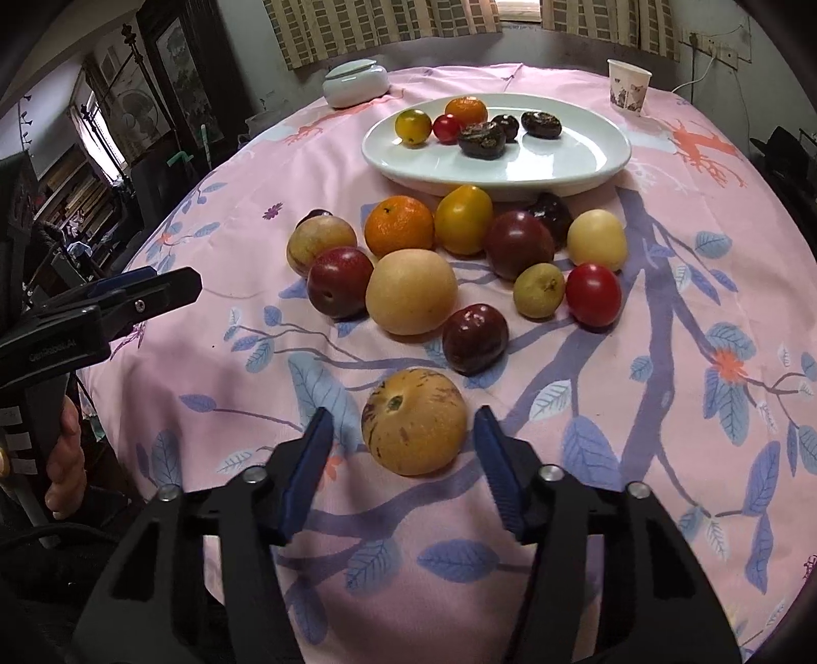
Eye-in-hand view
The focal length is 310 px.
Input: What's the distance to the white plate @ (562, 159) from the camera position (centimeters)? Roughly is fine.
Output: roughly 23 centimeters
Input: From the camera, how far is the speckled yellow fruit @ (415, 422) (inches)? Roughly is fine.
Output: roughly 4 inches
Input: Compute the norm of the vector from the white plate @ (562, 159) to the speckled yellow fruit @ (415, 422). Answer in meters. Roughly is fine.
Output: roughly 0.27 meters
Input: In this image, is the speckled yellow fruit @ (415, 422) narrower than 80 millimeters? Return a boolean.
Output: true
